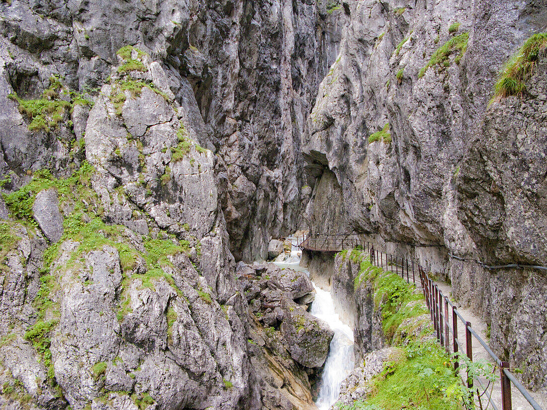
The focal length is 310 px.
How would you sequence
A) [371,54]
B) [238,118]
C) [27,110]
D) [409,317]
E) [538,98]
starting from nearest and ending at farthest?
[538,98] < [409,317] < [27,110] < [371,54] < [238,118]

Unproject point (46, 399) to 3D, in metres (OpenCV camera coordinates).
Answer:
(-6.14, 5.27, 8.38)

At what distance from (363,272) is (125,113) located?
13254 millimetres

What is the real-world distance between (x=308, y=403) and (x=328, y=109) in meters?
20.7

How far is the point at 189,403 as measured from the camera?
10.1 metres

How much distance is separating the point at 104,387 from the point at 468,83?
1247cm

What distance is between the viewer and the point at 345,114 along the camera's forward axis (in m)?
24.8

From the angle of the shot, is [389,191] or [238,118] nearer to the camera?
[389,191]

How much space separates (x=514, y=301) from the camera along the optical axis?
445 centimetres

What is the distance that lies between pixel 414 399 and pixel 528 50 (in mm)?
5311

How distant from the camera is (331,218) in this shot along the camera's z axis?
88.4ft

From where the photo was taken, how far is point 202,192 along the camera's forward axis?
13.9 metres

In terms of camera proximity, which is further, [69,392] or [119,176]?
[119,176]

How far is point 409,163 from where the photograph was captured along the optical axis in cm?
1164

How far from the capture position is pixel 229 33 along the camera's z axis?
2659 cm

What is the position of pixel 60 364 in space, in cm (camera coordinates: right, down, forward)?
(-600, 448, 872)

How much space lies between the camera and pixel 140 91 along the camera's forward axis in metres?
14.0

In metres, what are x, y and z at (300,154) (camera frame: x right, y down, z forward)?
(4.05, -7.59, 46.34)

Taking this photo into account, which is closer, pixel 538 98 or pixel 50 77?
pixel 538 98

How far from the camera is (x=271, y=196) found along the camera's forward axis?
36.8 m

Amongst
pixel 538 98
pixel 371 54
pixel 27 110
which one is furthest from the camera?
pixel 371 54

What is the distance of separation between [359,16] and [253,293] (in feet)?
66.4

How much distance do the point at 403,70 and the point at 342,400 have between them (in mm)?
11453
